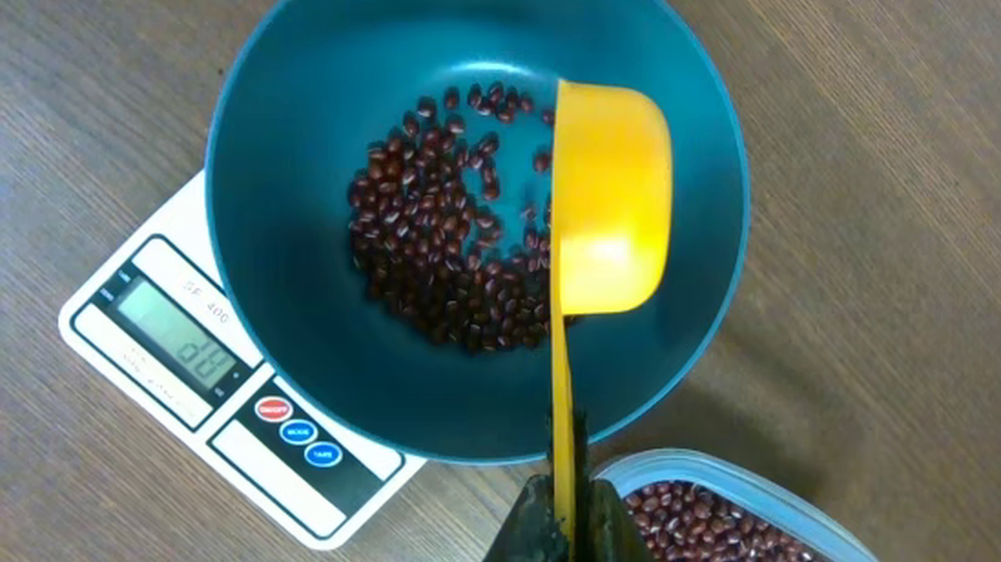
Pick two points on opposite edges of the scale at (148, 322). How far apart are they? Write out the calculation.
Actual span ≈ 15.3 cm
Edges: (122, 246), (376, 509)
Apparent span = √((376 - 122)² + (509 - 246)²) = 366 px
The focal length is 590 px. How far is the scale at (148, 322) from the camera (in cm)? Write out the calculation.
Depth = focal length × actual span / apparent span = 590 × 15.3 / 366 = 24.7 cm
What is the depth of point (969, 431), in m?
0.336
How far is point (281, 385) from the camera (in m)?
0.253
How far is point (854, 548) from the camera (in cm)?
24.7
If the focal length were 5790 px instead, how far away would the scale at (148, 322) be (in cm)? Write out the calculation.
Depth = focal length × actual span / apparent span = 5790 × 15.3 / 366 = 242.0 cm
